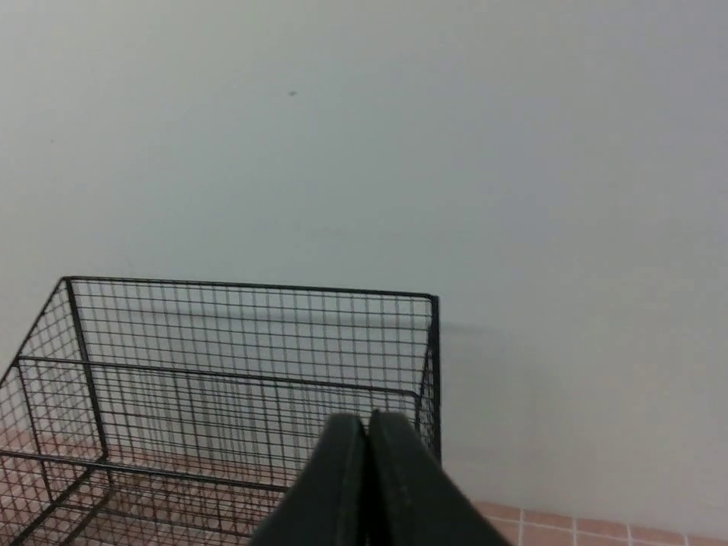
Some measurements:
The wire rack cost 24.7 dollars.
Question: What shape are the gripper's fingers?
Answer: Tapered, narrowing toward the tips

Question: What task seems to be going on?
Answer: Reaching toward a wire rack

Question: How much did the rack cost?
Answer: The rack cost 24.7 dollars.

Question: the spot at pixel (366, 81) or the rack at (239, 356) nearer to camera
Tell me briefly.
Answer: The spot at pixel (366, 81), by the look of it.

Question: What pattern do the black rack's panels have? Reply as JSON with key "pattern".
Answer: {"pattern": "grid"}

